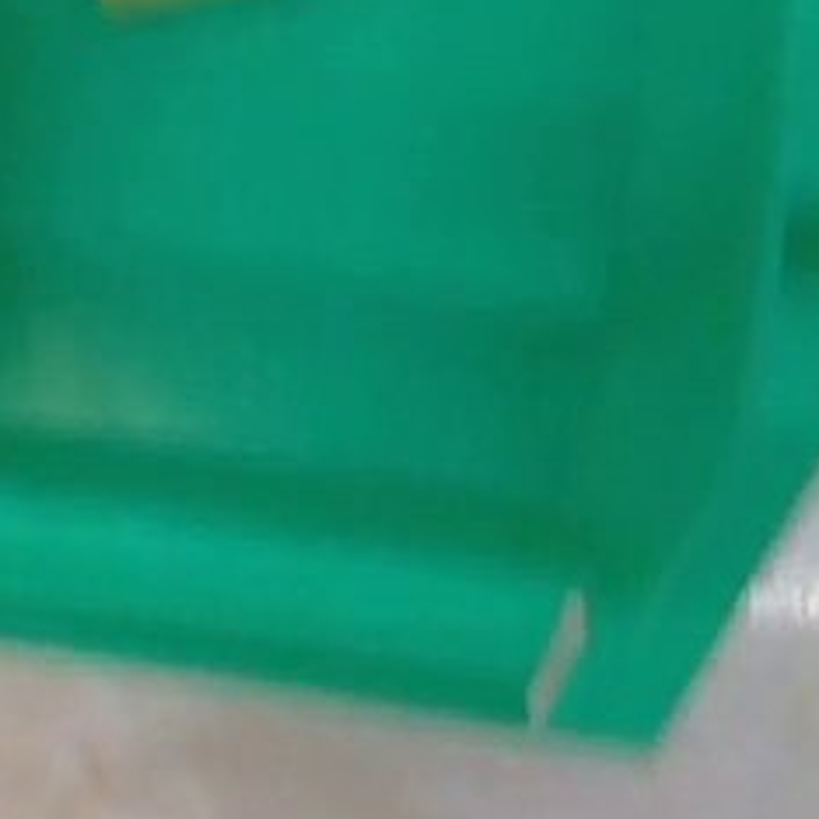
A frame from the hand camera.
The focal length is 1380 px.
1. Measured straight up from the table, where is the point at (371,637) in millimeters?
39 mm
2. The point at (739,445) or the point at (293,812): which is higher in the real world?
the point at (739,445)
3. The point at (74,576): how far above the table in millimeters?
42 mm
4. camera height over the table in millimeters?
199 mm
